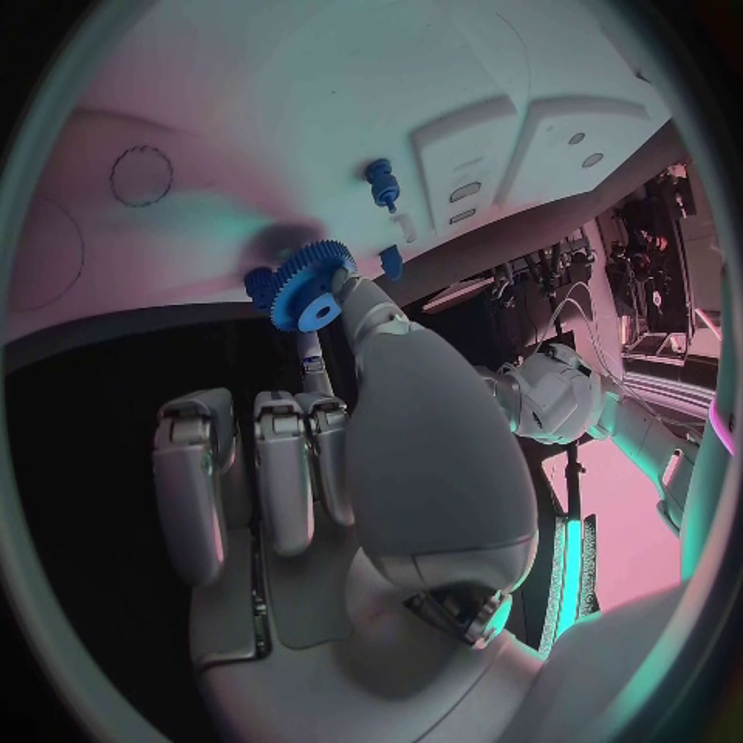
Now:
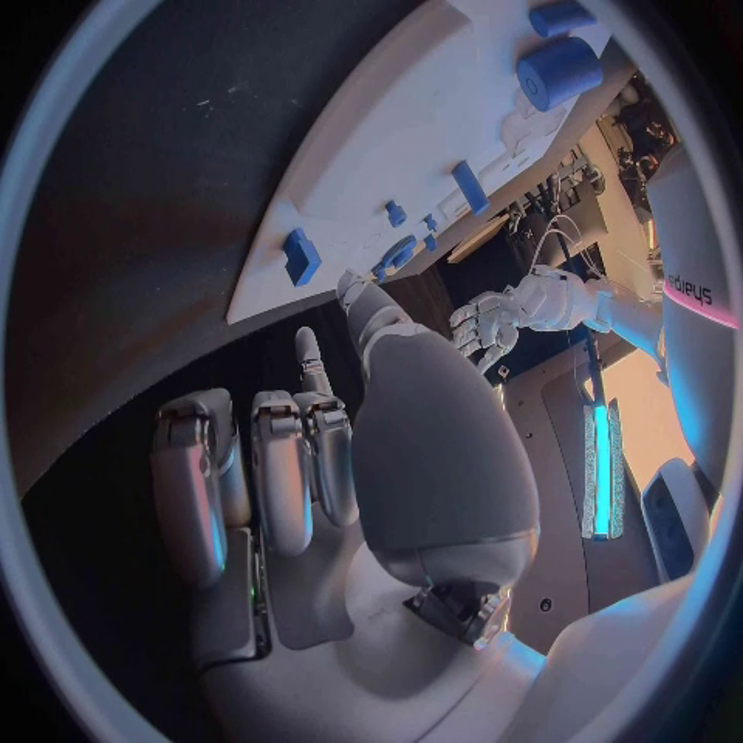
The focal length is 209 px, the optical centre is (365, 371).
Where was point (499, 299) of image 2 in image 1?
[491, 390]
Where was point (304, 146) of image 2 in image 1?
out of view
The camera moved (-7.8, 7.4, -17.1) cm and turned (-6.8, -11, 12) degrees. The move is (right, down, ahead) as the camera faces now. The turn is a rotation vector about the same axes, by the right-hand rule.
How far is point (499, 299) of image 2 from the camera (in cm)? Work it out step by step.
Match in image 1: (491, 390)
Lens distortion: too large to triangulate
Depth ≈ 36.6 cm
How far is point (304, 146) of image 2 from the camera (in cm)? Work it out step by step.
Match in image 1: out of view, so can't triangulate
Depth ≈ 7.1 cm
